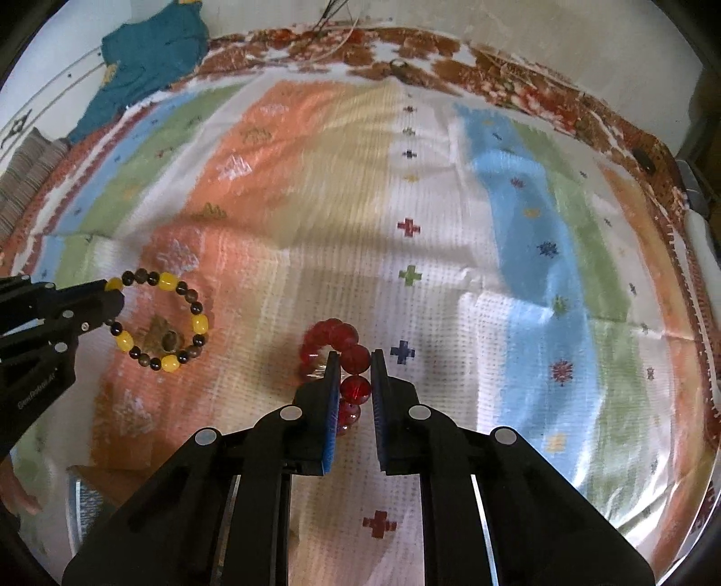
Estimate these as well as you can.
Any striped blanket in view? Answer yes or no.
yes

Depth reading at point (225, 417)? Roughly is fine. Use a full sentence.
The z-distance from the camera to point (225, 417) is 6 inches.

